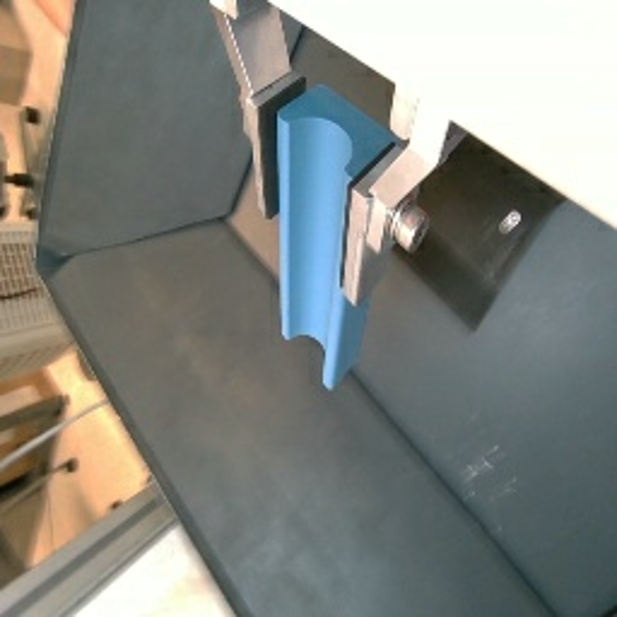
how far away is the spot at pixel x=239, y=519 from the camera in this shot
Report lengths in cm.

It's 37.5 centimeters away.

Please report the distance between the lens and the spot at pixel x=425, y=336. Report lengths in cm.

I'd say 38.4 centimeters.

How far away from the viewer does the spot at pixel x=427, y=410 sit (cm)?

It's roughly 39.2 centimeters from the lens.

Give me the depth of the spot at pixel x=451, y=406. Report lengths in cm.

Approximately 37.8 centimeters.

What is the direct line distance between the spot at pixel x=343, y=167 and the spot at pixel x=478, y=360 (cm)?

approx 28.6 centimeters

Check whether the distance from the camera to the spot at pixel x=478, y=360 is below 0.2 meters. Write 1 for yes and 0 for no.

0

